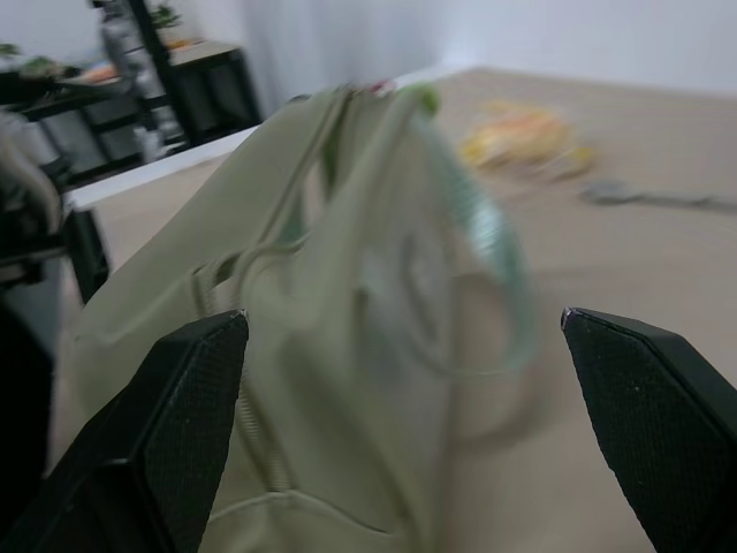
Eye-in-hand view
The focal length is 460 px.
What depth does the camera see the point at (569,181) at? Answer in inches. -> about 16.2in
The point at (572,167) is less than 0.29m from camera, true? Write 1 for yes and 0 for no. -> 0
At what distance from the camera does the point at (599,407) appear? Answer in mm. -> about 89mm
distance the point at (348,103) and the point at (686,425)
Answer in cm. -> about 16.2cm
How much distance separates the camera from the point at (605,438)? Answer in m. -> about 0.088m
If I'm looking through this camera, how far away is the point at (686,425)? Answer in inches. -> about 2.6in
